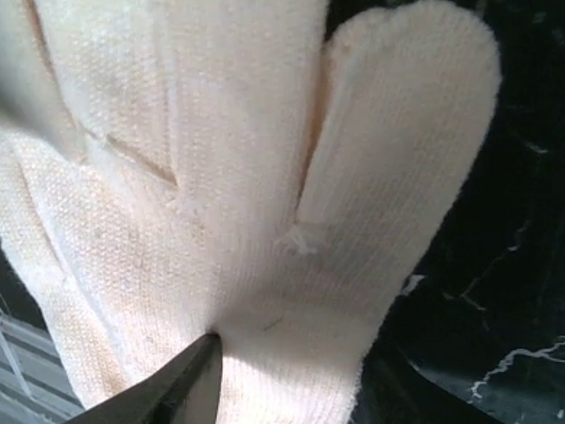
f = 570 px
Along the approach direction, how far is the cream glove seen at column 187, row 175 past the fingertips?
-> 0.014 metres
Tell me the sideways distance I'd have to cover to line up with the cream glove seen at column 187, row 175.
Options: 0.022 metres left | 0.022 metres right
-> 0.022 metres left
